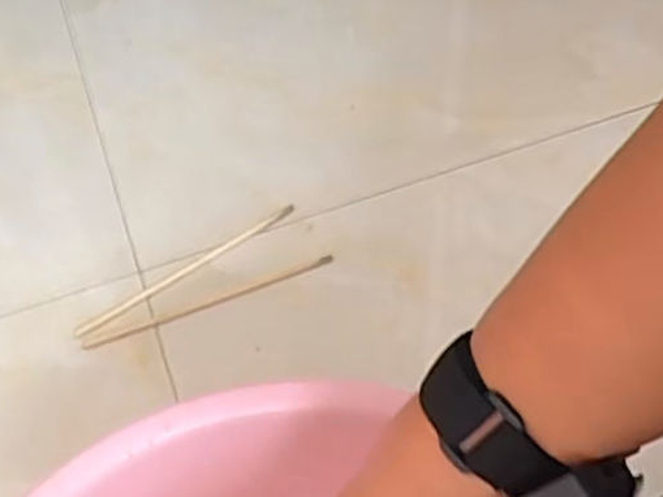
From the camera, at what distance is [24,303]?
597 millimetres

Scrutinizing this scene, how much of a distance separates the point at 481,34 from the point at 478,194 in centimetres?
19.2

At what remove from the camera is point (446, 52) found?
2.399 ft

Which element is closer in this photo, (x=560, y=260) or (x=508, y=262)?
(x=560, y=260)

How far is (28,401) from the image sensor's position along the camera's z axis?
1.789ft

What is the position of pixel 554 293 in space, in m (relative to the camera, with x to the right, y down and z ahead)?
(0.066, 0.013, 0.238)

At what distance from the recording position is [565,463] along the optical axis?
0.247 meters

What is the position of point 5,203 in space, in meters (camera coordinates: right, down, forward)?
(-0.268, -0.037, 0.650)

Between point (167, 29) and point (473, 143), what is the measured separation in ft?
1.039

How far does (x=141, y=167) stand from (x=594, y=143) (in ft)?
1.217

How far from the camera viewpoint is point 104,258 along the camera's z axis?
0.621 meters

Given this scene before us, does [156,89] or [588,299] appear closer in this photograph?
[588,299]

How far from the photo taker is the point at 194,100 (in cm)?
70.1

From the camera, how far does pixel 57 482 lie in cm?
37.7

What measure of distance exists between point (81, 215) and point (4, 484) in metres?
0.224

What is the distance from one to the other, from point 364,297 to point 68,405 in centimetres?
22.1

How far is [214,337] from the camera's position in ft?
1.874

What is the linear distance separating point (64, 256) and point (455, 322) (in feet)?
0.997

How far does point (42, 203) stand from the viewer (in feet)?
2.127

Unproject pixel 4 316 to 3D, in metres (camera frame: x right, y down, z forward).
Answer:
(-0.244, 0.051, 0.590)

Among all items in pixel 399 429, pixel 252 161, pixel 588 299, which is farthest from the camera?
pixel 252 161

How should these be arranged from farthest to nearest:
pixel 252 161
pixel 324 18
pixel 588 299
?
pixel 324 18 → pixel 252 161 → pixel 588 299

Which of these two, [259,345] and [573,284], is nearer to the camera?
[573,284]
